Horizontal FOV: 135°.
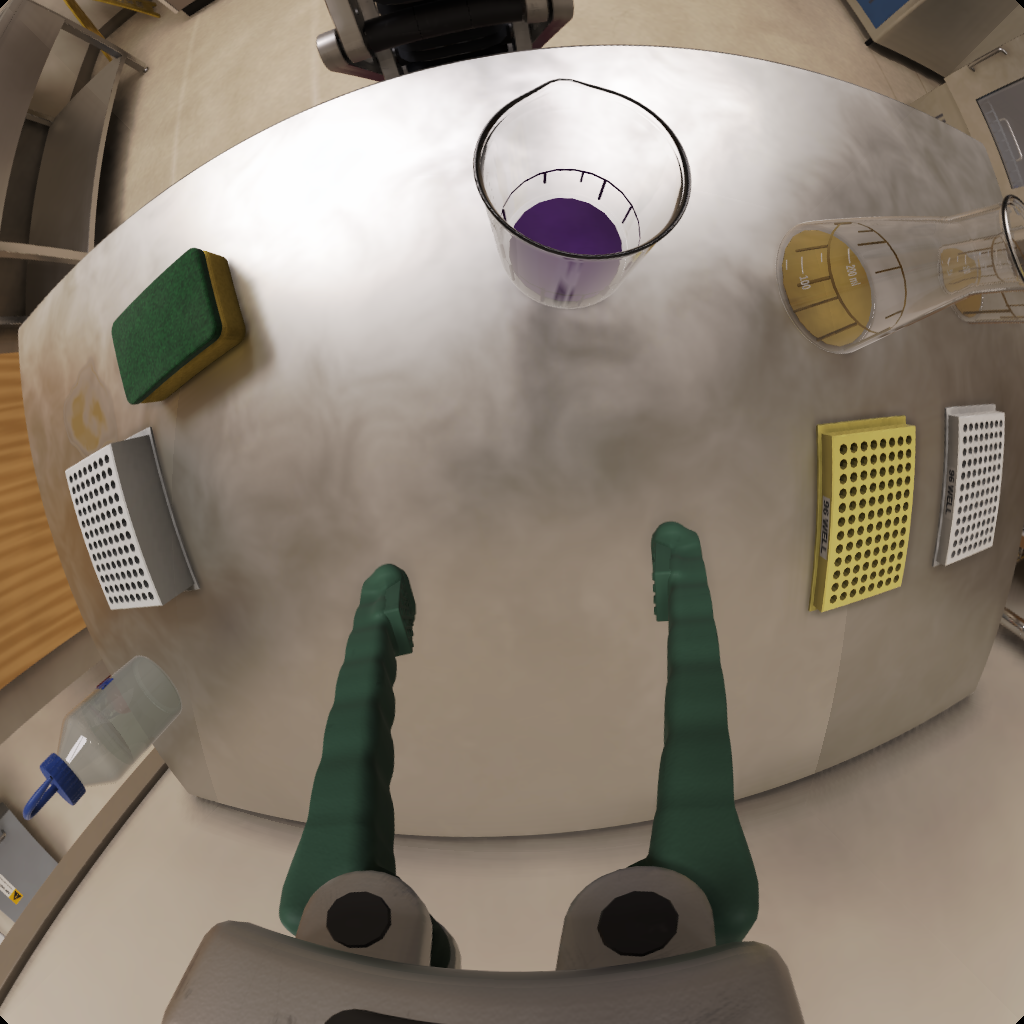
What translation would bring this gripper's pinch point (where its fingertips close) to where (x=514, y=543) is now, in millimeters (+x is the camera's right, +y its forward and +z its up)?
(-6, 70, 6)

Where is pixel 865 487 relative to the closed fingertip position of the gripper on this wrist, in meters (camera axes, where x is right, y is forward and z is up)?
(0.212, 0.034, 0.039)

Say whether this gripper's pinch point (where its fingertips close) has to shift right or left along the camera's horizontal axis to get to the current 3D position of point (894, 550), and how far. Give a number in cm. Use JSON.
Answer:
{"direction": "right", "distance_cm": 25.4}

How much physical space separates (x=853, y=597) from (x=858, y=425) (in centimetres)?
11.4

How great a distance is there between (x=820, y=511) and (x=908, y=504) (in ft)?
0.25

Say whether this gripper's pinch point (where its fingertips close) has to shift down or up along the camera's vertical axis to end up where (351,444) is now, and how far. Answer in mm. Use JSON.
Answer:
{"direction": "up", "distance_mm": 62}

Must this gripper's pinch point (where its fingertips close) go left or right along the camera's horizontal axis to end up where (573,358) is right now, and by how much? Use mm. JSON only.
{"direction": "right", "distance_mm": 24}

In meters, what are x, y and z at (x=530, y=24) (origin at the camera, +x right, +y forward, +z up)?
(0.025, 0.310, 0.650)

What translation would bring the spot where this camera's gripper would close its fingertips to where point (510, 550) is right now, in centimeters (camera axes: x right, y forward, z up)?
(-0.8, 7.1, 0.2)

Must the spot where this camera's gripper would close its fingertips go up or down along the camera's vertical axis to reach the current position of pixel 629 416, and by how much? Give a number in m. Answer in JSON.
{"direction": "up", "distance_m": 0.074}

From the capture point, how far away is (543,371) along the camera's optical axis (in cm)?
21.4

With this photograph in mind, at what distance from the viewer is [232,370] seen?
0.22m

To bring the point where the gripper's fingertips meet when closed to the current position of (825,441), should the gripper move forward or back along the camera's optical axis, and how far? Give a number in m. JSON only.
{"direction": "forward", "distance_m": 0.035}

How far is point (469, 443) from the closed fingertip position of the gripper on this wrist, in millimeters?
87

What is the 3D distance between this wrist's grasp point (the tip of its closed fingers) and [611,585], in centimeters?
9.2

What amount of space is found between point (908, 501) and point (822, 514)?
0.247ft

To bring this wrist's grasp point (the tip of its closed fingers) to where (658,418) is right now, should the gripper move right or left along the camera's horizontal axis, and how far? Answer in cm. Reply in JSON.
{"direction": "right", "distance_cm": 7.1}

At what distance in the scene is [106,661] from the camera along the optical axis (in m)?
0.31

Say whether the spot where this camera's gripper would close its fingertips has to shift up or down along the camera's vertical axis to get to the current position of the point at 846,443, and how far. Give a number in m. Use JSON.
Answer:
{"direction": "up", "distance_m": 0.064}

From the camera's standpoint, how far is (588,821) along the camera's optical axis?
31.4 cm
